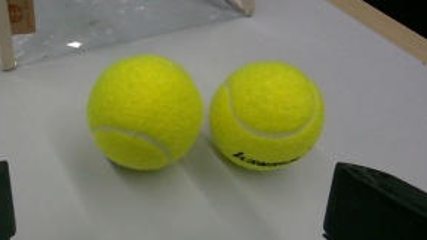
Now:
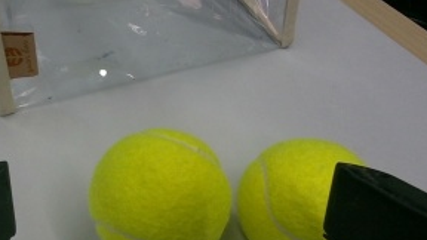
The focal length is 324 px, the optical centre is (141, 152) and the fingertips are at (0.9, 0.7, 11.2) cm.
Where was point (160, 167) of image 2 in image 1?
[144, 73]
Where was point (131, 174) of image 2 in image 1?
[121, 80]
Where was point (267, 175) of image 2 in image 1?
[230, 88]
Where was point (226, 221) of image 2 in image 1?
[198, 122]
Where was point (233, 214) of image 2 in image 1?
[205, 131]
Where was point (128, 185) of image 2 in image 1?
[119, 88]
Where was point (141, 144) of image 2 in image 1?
[128, 60]
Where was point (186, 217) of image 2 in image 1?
[166, 109]
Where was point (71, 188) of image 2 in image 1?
[69, 122]
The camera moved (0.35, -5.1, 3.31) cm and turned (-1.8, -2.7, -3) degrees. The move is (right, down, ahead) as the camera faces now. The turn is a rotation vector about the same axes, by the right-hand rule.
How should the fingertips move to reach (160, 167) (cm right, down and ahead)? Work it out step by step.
Match in image 1: (144, 73)
Lens distortion: small
Without the rotation = (144, 73) rotated by (1.8, 2.7, 3) degrees = (164, 63)
Parallax in y = 63 - 167 = -104 px
Pixels from centre = 63 - 152 = -89 px
Depth = (focal length × move down - pixels from centre × move ahead) / parallax = (324 × (-5.1) - (-89) × 3.31) / (-104) = (-1652.4 - (-294.59)) / (-104) = -1357.81 / (-104) = 13.1 cm
Right of the camera = (x - centre x) × depth / focal length = (160 - 141) × 13.1 / 324 = 0.8 cm
Down from the camera = (y - centre y) × depth / focal length = (167 - 152) × 13.1 / 324 = 0.6 cm
Offset = (right, down, depth) - fingertips = (0.8, 0.6, 13.1) - (0.9, 0.7, 11.2) = (-0.1, -0.1, 1.9) cm
Would closing now pinch that exact spot? no
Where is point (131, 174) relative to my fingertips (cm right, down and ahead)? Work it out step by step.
Match in image 1: (121, 80)
Lens distortion: small
Without the rotation = (121, 80) rotated by (1.8, 2.7, 3) degrees = (140, 69)
Parallax in y = 69 - 174 = -105 px
Pixels from centre = 69 - 152 = -83 px
Depth = (focal length × move down - pixels from centre × move ahead) / parallax = (324 × (-5.1) - (-83) × 3.31) / (-105) = (-1652.4 - (-274.73)) / (-105) = -1377.67 / (-105) = 13.1 cm
Right of the camera = (x - centre x) × depth / focal length = (131 - 141) × 13.1 / 324 = -0.4 cm
Down from the camera = (y - centre y) × depth / focal length = (174 - 152) × 13.1 / 324 = 0.9 cm
Offset = (right, down, depth) - fingertips = (-0.4, 0.9, 13.1) - (0.9, 0.7, 11.2) = (-1.3, 0.2, 1.9) cm
Would closing now pinch that exact spot? no
